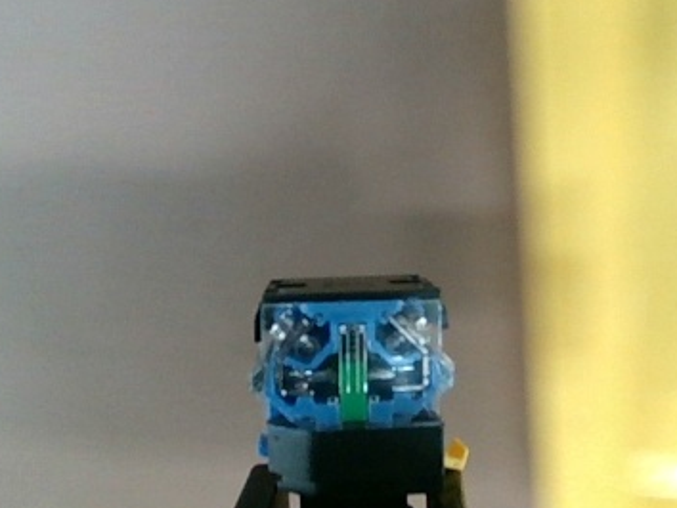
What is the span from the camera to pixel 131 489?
0.34m

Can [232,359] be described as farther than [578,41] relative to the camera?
Yes

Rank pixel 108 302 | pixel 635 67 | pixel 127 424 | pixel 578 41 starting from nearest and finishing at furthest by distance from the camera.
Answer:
pixel 578 41
pixel 635 67
pixel 108 302
pixel 127 424

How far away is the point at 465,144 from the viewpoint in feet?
0.68

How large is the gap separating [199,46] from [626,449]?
0.622ft

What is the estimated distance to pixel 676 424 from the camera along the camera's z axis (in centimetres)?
23.8

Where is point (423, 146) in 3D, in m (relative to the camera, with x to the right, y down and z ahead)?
(0.025, -0.031, 0.210)

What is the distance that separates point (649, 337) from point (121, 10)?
7.30 inches

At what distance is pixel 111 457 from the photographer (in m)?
0.34

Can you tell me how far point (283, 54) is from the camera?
0.21 metres

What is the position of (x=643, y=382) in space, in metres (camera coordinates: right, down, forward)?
(0.099, 0.042, 0.233)

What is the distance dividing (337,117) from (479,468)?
5.66 inches

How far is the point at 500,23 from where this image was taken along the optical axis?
185 millimetres

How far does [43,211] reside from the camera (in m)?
0.27

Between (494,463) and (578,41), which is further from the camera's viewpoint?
(494,463)

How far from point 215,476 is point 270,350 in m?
0.21

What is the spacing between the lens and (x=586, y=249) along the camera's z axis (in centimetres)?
18.5

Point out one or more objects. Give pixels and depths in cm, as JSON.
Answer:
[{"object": "black-bodied button", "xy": [354, 381], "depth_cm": 13.1}]
